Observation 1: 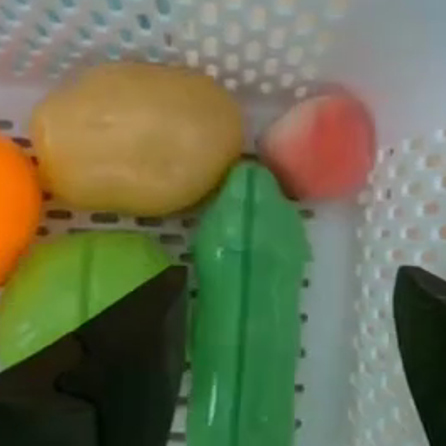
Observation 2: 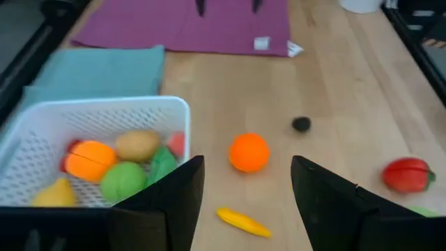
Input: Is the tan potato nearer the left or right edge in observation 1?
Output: left
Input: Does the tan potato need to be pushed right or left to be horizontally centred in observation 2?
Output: right
